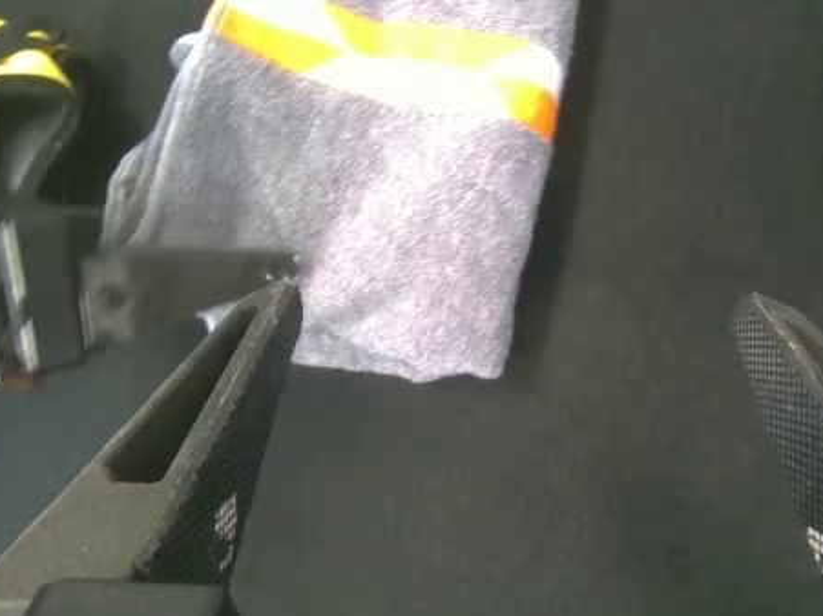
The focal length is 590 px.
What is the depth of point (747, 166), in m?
0.25
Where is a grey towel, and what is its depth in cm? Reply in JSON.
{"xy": [384, 184], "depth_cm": 25.1}
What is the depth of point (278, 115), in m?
0.25
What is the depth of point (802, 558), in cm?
24.5
